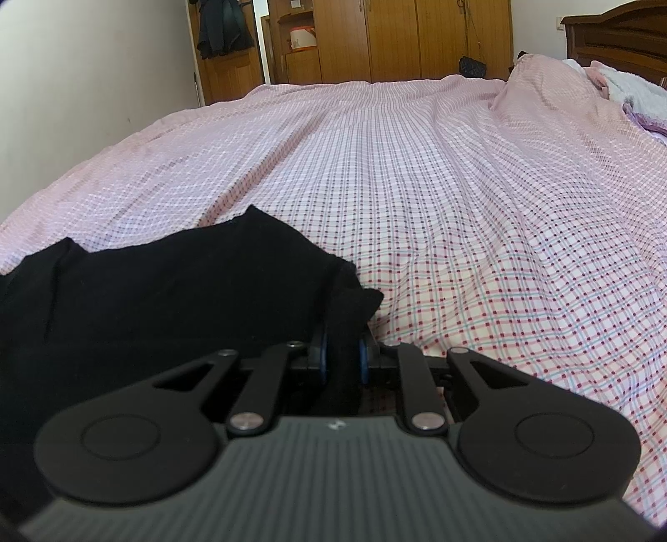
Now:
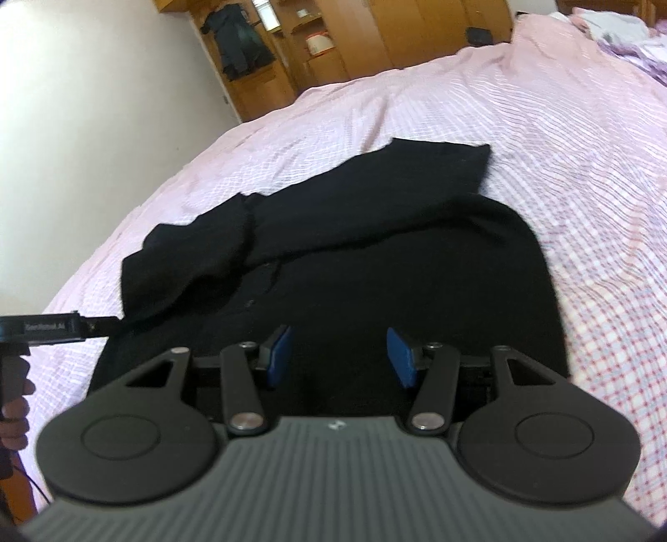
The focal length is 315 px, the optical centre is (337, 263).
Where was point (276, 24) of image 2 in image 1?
[266, 9]
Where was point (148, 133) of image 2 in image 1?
[103, 97]
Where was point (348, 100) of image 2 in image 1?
[284, 109]
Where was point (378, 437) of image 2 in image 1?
on the gripper
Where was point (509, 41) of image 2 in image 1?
[505, 79]
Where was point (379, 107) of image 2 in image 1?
[299, 128]
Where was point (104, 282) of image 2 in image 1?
out of view
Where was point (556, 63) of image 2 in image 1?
[565, 119]
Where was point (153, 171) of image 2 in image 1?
[97, 139]
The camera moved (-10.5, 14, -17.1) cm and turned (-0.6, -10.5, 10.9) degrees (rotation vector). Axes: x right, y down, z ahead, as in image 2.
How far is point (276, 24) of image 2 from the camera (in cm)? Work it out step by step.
In image 1: (266, 9)
Lens distortion: too large to triangulate
Estimated depth ≈ 272.5 cm
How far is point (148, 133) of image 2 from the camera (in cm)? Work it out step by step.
In image 1: (103, 97)
Lens distortion: too large to triangulate
Estimated depth ≈ 227.8 cm
